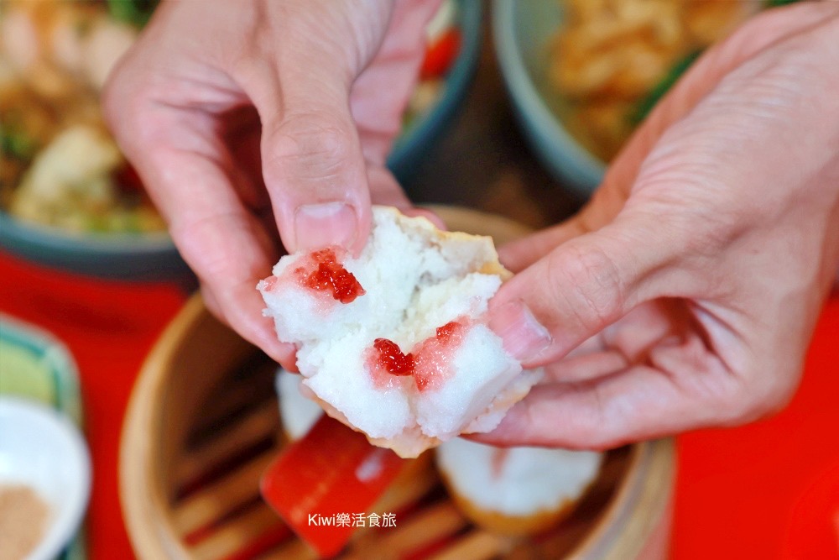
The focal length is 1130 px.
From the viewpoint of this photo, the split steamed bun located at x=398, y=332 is 0.318 m away.
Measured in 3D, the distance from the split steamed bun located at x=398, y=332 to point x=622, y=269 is 0.066 m.
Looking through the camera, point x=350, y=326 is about 0.310 m away.
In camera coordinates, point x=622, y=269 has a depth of 0.294 m.
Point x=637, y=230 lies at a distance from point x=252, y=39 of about 0.125 m.
